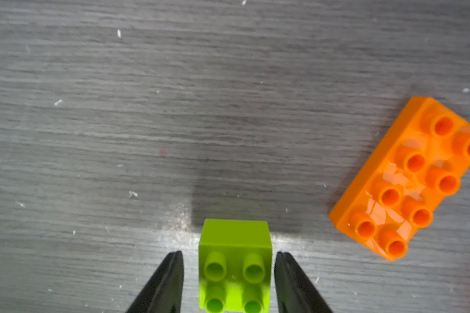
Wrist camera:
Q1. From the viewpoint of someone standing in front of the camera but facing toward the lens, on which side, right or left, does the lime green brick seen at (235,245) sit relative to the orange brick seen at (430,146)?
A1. right

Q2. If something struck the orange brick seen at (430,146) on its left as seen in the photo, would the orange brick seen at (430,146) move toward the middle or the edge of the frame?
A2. the edge

